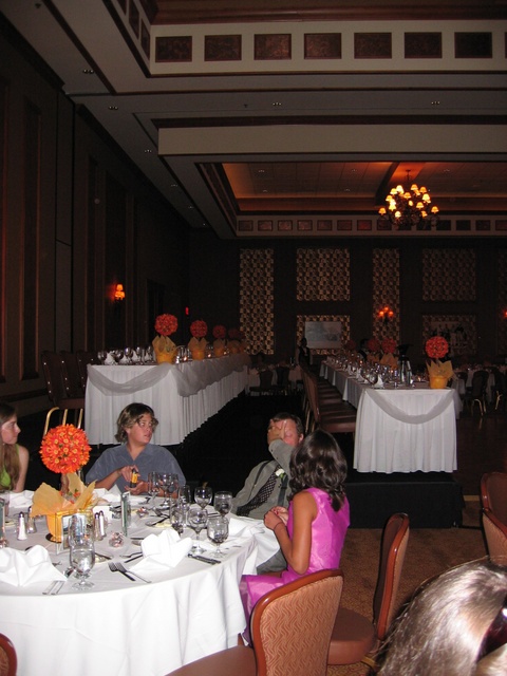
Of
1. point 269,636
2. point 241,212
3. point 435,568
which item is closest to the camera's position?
point 269,636

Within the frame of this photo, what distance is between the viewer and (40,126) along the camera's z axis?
26.2 feet

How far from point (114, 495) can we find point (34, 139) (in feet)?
19.6

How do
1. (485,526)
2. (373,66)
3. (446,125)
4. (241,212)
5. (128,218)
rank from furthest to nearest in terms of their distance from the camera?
(241,212) → (128,218) → (446,125) → (373,66) → (485,526)

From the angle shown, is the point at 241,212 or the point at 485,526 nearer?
the point at 485,526

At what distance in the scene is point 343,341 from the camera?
18094 millimetres

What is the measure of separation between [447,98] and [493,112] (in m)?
0.97

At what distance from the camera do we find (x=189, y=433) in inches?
272

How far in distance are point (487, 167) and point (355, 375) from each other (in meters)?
7.58

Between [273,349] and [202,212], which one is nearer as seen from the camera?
[202,212]

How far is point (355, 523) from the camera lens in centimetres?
547

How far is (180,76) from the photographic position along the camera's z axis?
804 cm

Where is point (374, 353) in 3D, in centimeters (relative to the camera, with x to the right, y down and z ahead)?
(244, 31, 1302)

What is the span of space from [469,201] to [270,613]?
56.7ft

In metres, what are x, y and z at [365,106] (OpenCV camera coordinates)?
(1.57, -3.24, 9.02)

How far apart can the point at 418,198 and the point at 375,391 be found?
25.5 feet

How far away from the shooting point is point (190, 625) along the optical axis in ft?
7.34

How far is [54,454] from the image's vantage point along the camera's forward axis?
2580mm

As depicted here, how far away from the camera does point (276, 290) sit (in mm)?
18234

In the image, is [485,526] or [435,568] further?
[435,568]

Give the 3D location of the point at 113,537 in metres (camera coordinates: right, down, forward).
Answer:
(-0.56, 0.79, 2.57)

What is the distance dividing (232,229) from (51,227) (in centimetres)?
881

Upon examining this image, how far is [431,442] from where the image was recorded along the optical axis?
6000 mm
